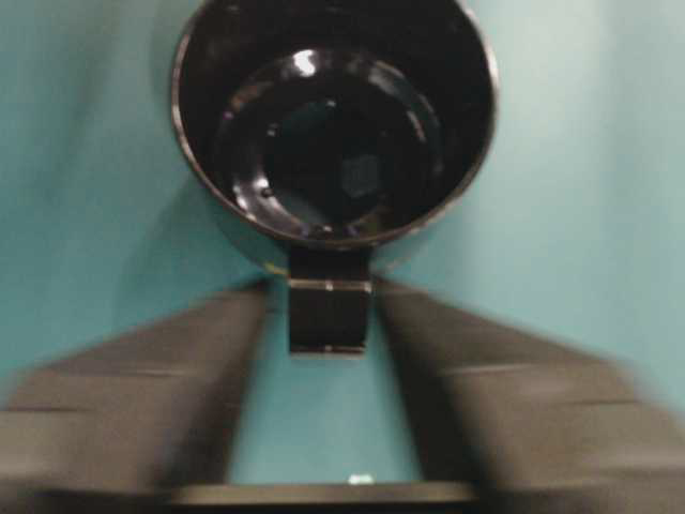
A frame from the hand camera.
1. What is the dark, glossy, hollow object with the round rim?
Mug
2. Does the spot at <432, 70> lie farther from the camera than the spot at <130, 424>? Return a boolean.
true
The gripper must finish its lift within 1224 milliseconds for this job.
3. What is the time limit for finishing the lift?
The lift must be finished within 1224 milliseconds.
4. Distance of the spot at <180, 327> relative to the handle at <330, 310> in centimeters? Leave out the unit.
3.1
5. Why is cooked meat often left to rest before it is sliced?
To keep its juices in
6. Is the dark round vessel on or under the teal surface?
On
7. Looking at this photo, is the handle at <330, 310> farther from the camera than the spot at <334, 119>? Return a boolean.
false
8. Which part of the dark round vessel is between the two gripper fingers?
Handle
